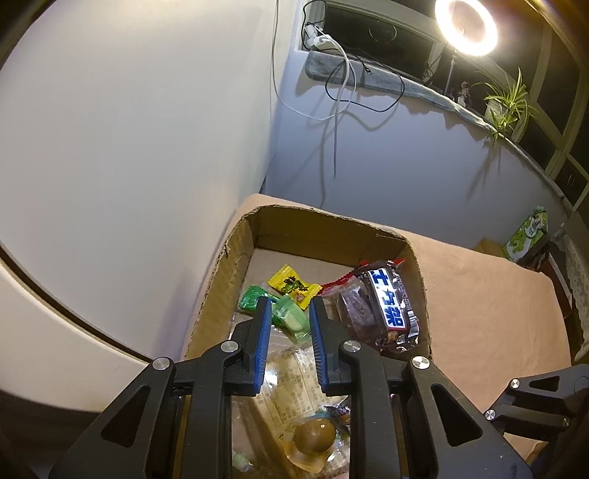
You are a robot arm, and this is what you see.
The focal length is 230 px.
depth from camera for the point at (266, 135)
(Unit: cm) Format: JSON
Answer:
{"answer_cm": 45.0}
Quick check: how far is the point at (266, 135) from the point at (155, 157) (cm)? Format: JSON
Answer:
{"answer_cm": 39.2}
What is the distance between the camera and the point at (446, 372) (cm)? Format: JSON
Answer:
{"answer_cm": 18.1}
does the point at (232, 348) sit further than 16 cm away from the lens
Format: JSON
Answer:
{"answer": false}
